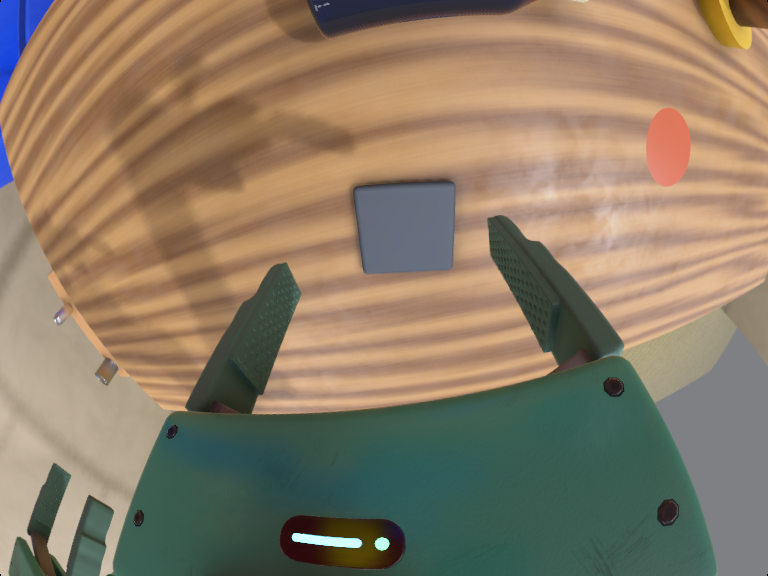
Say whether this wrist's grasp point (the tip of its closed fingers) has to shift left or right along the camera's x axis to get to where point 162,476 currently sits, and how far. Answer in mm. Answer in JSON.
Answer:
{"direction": "left", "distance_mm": 50}

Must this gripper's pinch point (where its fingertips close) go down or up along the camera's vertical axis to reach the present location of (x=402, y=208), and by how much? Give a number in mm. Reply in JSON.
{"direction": "up", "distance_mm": 55}

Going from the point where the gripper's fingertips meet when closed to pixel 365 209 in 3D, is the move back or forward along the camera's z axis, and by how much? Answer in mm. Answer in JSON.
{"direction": "forward", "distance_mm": 106}

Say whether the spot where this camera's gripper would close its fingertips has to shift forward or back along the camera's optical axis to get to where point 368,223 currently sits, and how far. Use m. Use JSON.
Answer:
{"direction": "forward", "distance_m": 0.114}

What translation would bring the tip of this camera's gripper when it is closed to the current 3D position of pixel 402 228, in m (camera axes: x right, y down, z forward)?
(0.015, -0.039, 0.116)

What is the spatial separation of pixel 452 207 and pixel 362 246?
9.2cm

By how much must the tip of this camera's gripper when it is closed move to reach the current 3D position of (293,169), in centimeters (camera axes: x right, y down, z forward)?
(-8.4, -9.3, 9.3)

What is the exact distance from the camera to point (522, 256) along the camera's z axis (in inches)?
3.84

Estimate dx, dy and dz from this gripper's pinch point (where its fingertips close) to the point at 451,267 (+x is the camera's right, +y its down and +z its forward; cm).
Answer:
(6.6, -0.5, 14.0)

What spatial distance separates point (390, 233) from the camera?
265 mm

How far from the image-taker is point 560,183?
236 mm

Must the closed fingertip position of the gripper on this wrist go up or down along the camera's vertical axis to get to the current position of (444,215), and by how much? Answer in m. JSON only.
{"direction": "up", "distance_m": 0.051}

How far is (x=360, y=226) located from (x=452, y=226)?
0.280 ft

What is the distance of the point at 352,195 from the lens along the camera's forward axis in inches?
9.99

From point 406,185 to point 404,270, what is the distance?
86mm

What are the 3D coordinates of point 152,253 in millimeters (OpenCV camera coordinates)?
(-299, -45, 288)

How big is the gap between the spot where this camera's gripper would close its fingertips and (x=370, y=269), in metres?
0.143

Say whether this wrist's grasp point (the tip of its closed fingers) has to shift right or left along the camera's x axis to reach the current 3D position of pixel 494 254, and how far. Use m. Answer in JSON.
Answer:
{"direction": "right", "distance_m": 0.052}

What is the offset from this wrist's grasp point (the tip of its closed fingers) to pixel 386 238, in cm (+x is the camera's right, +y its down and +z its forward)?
(0.1, -3.1, 12.2)

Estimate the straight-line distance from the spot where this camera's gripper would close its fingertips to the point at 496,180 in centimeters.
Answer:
16.3
